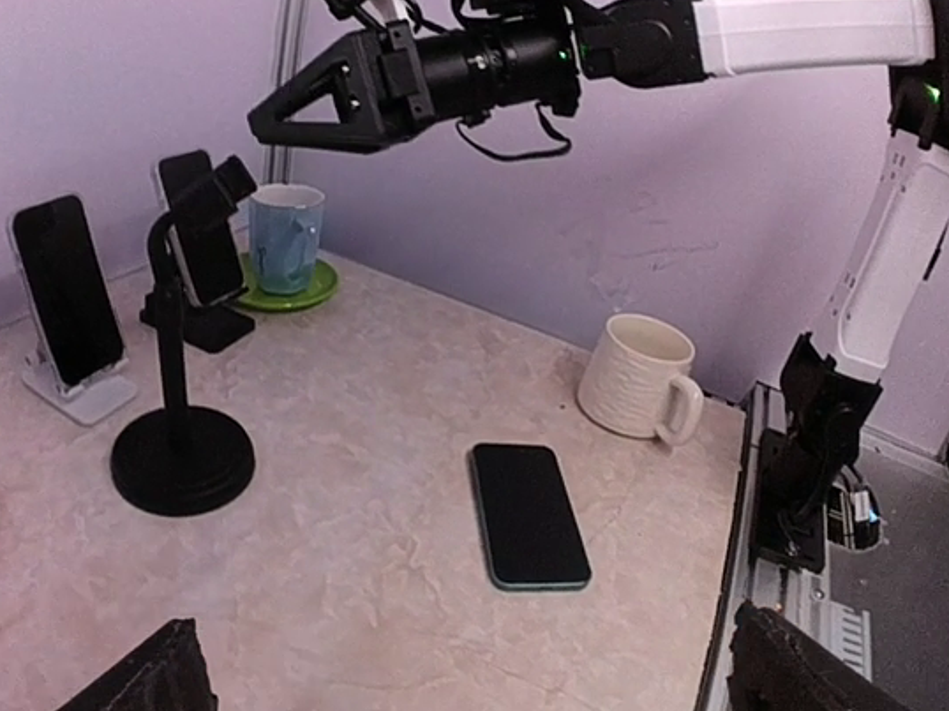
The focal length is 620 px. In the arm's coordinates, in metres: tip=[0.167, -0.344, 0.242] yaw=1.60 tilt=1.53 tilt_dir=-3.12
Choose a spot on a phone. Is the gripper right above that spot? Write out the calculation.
Phone: at (533, 540)
Going straight down, the gripper lands: below the image
Offset right in the image ≈ 0.091 m
Offset up in the image ≈ 0.252 m
Image right, in the arm's axes = (cos(yaw), sin(yaw)) = (cos(1.60), sin(1.60)) = (-0.029, 1.000)
Image up, in the arm's axes = (-sin(yaw), cos(yaw)) = (-1.000, -0.029)
Move = offset right × image right + offset up × image up = 0.091 × (-0.029, 1.000) + 0.252 × (-1.000, -0.029) = (-0.255, 0.084) m
Goal = tip + move = (0.167, -0.344) + (-0.255, 0.084) = (-0.088, -0.260) m
Distance to move = √((-0.255)² + 0.084²) = 0.268 m
Lined up (within 0.02 m)? 0.268 ≥ 0.02, so no
